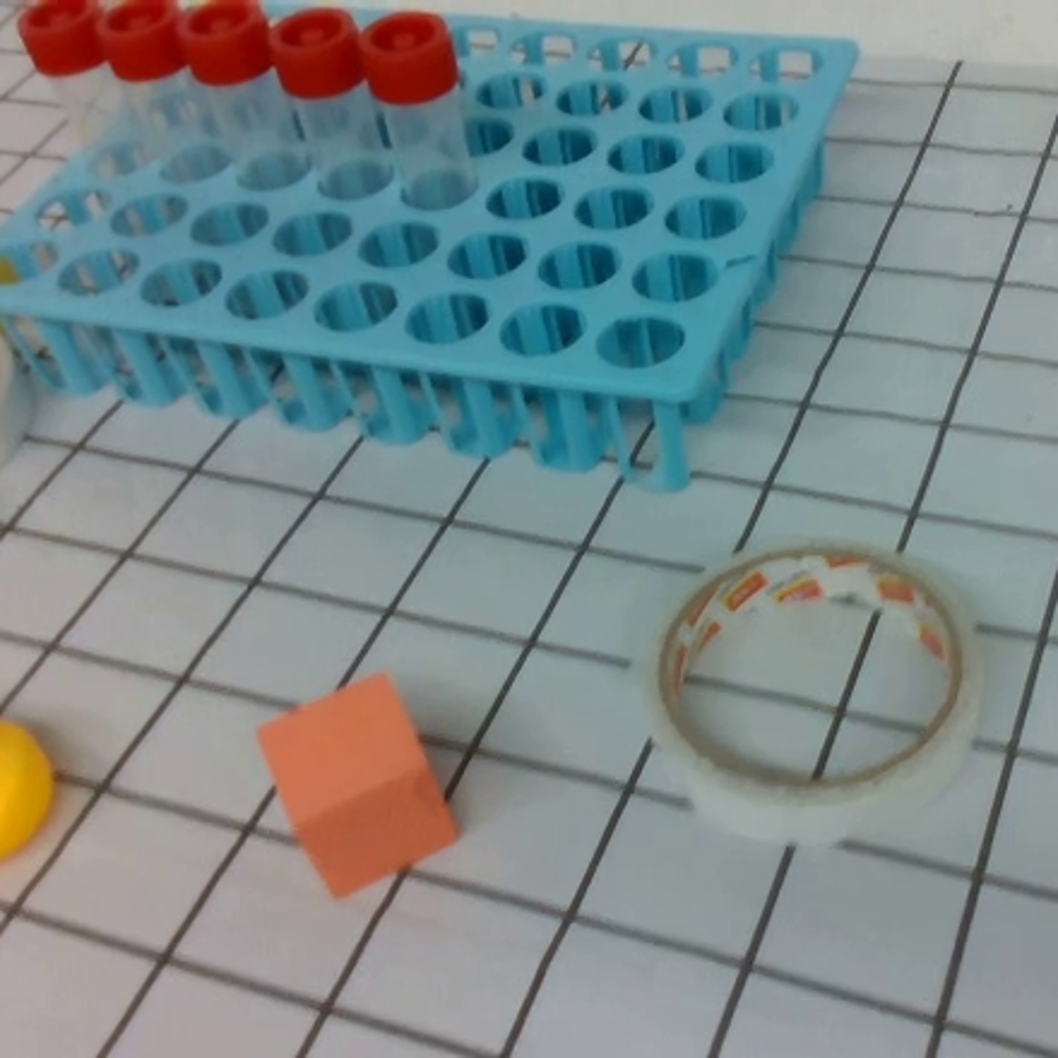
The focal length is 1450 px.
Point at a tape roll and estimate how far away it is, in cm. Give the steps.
Pixel: (749, 799)
Edge pixels: (648, 693), (982, 693)
Size in pixels = 982 − 648 = 334 px
Physical size ≈ 9.1 cm
Depth = focal length × physical size / size in pixels = 1450 × 9.1 / 334 = 39.5 cm
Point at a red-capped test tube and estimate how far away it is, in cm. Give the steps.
Pixel: (227, 46)
Edge pixels: (204, 105), (278, 84)
Size in pixels = √((278 − 204)² + (105 − 84)²) = 77 px
Physical size ≈ 2.7 cm
Depth = focal length × physical size / size in pixels = 1450 × 2.7 / 77 = 50.8 cm
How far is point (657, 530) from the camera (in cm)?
46.3
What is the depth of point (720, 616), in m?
0.429
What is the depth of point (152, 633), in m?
0.452
